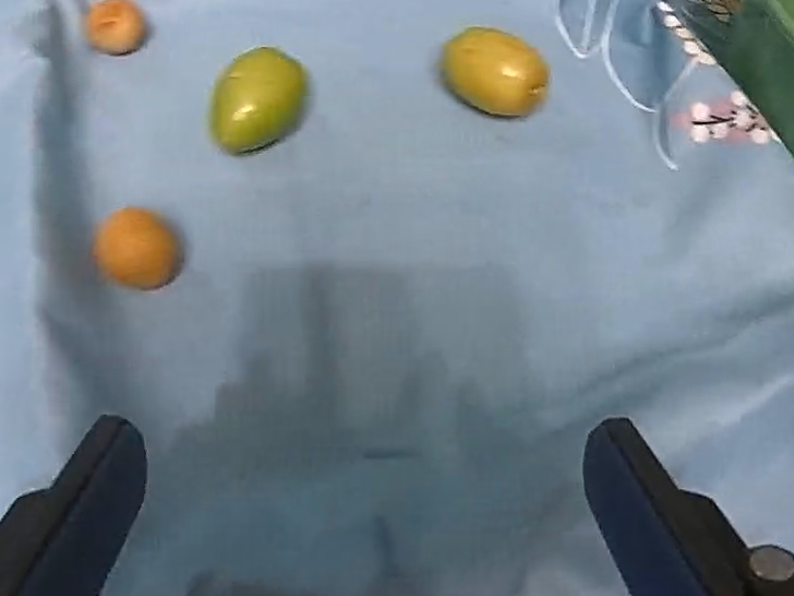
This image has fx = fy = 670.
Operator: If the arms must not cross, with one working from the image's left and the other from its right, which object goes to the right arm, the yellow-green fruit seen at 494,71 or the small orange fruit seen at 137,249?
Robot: the yellow-green fruit
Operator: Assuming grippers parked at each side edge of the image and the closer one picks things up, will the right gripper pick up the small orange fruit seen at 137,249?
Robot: no
